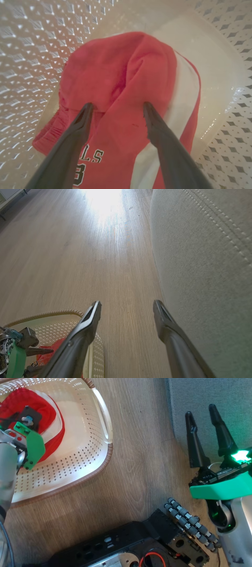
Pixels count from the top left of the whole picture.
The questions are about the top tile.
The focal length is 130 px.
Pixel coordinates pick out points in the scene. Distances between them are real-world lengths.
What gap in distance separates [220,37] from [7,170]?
0.242m

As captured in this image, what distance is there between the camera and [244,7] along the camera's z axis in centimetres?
9.0

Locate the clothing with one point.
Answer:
(123,79)

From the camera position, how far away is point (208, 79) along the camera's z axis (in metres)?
0.159

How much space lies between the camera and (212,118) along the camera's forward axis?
0.540ft

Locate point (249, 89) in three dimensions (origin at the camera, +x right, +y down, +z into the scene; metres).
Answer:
(0.132, -0.005, 0.137)

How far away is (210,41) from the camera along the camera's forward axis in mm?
135

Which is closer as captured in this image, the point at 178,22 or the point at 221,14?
the point at 221,14

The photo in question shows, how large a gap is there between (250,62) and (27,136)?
0.234 m

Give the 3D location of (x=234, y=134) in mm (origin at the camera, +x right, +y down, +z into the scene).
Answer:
(122, 45, 146)

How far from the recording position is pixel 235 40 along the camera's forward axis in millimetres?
117

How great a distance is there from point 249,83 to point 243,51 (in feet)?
0.128

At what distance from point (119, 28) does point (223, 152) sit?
18.1 cm

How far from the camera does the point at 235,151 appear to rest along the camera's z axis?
0.138 meters

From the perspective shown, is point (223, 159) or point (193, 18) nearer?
point (193, 18)

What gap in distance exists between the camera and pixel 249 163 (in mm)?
123

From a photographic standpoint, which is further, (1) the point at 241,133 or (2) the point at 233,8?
(1) the point at 241,133

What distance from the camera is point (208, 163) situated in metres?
0.154
